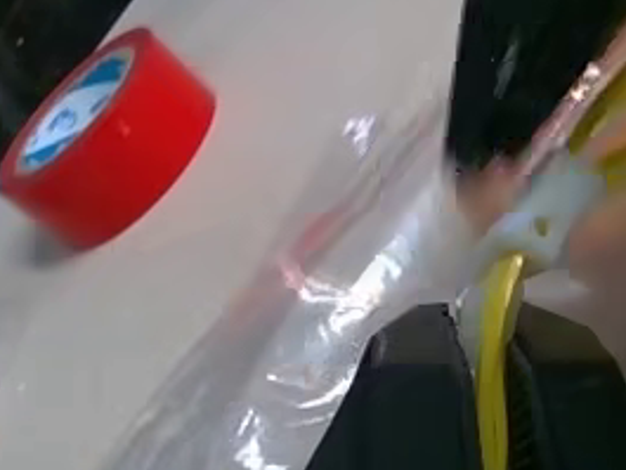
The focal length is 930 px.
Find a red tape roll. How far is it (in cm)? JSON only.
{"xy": [121, 131], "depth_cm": 42.0}
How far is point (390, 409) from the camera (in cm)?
7.3
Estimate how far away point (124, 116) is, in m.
0.420
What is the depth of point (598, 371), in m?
0.077
